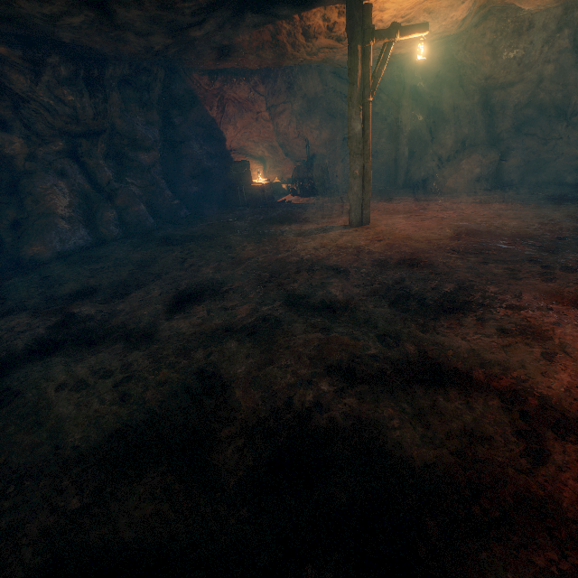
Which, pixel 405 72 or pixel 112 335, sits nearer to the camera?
pixel 112 335

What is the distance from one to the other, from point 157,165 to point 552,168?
14261 millimetres

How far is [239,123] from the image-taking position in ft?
47.4

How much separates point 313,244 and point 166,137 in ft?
33.2

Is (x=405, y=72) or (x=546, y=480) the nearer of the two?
(x=546, y=480)

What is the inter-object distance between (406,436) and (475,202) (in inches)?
339

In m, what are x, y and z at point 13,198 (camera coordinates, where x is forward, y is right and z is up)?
(8.34, -7.93, 2.62)

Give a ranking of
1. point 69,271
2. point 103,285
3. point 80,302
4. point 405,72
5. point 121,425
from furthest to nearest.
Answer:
point 405,72 > point 69,271 > point 103,285 > point 80,302 > point 121,425

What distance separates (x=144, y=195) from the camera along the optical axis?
1117 centimetres

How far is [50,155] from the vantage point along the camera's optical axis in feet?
28.4

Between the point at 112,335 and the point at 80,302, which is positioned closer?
the point at 112,335

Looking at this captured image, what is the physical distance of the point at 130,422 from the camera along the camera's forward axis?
2854 millimetres

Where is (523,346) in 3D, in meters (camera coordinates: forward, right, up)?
(3.15, 2.55, -0.62)

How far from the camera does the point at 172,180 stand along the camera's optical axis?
42.2ft

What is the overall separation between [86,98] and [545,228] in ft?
38.3

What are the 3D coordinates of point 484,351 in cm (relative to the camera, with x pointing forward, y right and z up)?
(319, 216, -69)

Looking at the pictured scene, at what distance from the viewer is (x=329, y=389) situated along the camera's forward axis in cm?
286

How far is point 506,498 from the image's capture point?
2.00 meters

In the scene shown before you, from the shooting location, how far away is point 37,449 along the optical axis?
8.75ft

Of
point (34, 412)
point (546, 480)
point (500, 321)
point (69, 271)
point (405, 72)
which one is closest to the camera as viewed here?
point (546, 480)

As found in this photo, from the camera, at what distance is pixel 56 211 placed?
835 cm

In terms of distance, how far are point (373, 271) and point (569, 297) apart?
2.64 metres

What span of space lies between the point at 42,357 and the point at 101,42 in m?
6.65
